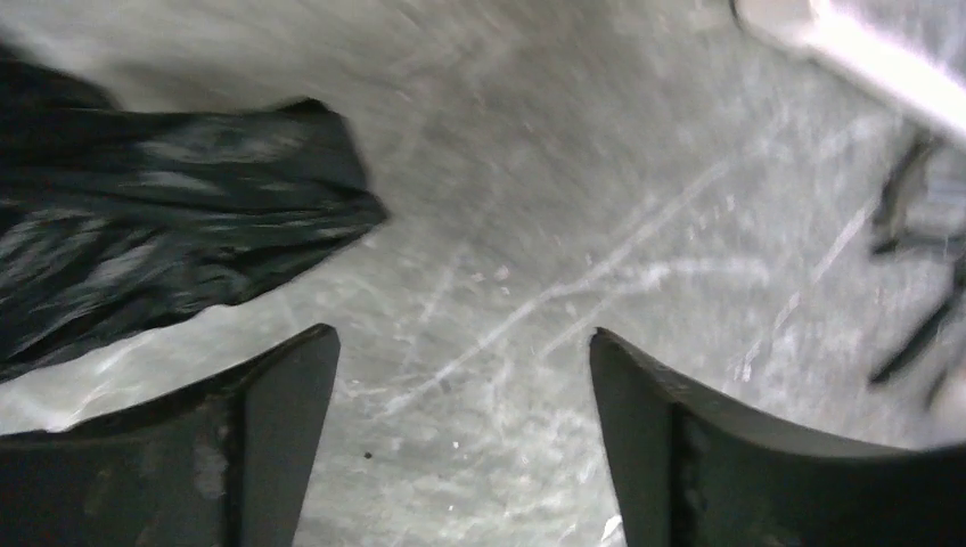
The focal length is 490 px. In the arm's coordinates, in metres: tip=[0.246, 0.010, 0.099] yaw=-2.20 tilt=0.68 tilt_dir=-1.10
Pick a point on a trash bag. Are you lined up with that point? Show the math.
Trash bag: at (172, 211)
Spot straight below the gripper: (402, 261)
Offset right in the image ≈ -0.076 m
Offset up in the image ≈ 0.038 m
Image right, in the arm's axes = (cos(yaw), sin(yaw)) = (cos(-2.20), sin(-2.20)) = (-0.589, -0.808)
Image up, in the arm's axes = (-sin(yaw), cos(yaw)) = (0.808, -0.589)
Move = offset right * image right + offset up * image up = -0.076 * (-0.589, -0.808) + 0.038 * (0.808, -0.589) = (0.075, 0.039) m
Goal = tip + move = (0.246, 0.010) + (0.075, 0.039) = (0.321, 0.049) m
Distance to move = sqrt(0.075^2 + 0.039^2) = 0.085 m
Lined up (within 0.02 m)? 0.085 >= 0.02, so no
